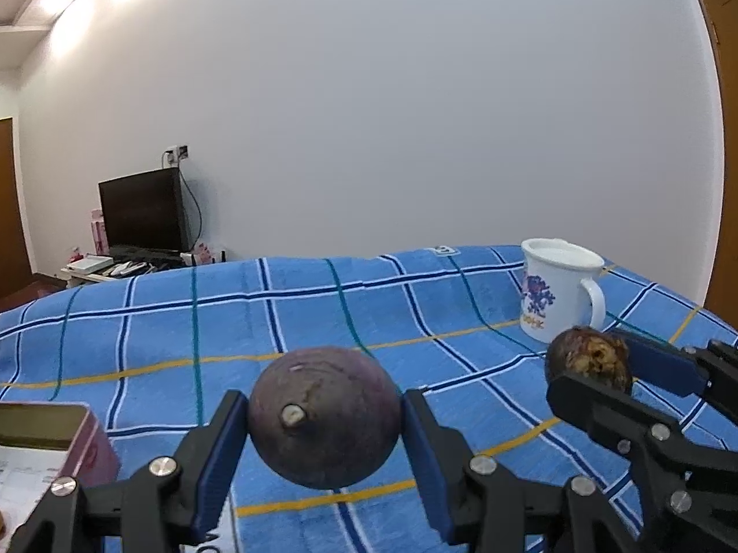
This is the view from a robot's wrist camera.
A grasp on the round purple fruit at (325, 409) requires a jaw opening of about 5 cm.
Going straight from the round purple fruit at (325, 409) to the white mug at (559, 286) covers 31 cm.
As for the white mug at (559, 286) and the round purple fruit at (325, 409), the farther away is the white mug.
